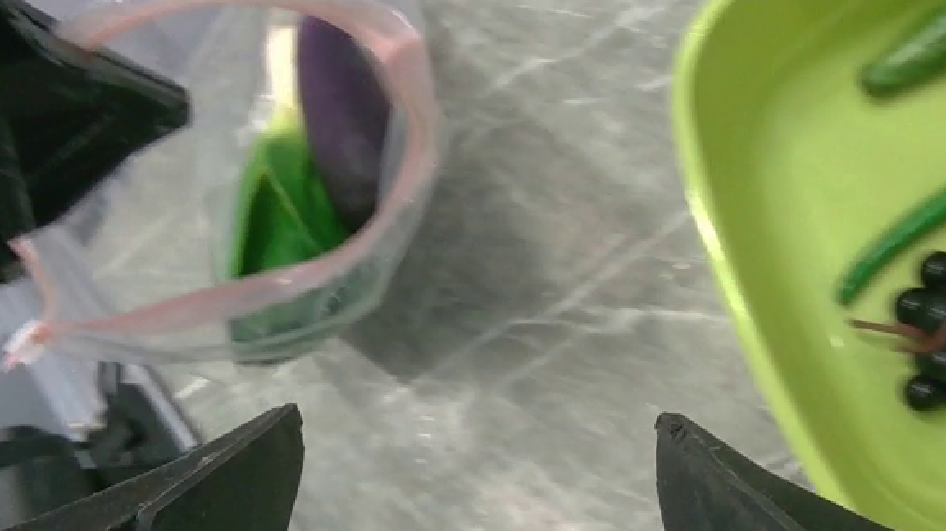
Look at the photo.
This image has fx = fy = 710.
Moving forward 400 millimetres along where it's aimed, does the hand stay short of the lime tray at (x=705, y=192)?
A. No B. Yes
A
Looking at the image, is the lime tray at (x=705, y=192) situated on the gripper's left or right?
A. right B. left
A
